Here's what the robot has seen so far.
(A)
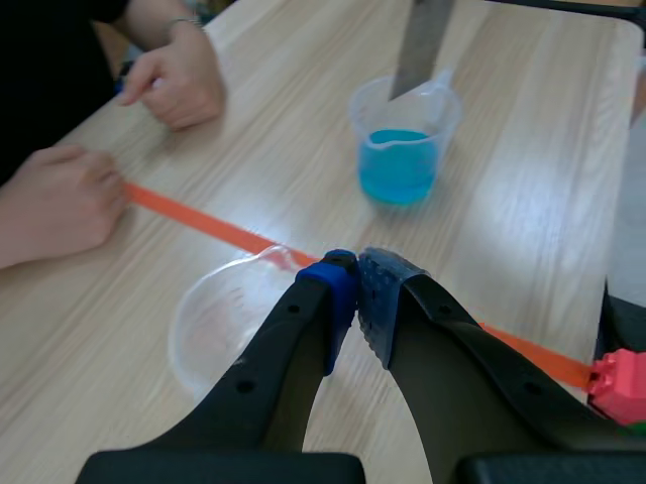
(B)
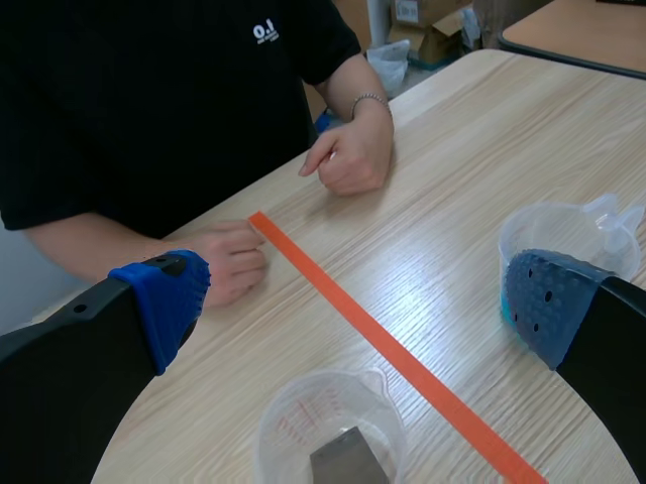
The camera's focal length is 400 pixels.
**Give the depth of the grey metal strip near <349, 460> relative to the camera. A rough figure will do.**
30 centimeters

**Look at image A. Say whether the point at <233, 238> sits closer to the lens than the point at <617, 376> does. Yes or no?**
No

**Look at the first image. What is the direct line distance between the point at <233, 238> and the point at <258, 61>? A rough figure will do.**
31 centimeters

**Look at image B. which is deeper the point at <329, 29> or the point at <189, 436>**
The point at <329, 29>

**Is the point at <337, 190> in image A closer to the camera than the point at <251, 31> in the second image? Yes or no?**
Yes

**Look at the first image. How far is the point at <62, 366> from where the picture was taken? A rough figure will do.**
31 centimeters

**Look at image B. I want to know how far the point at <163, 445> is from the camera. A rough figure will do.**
35 centimeters

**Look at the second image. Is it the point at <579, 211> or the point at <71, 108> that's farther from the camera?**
The point at <71, 108>

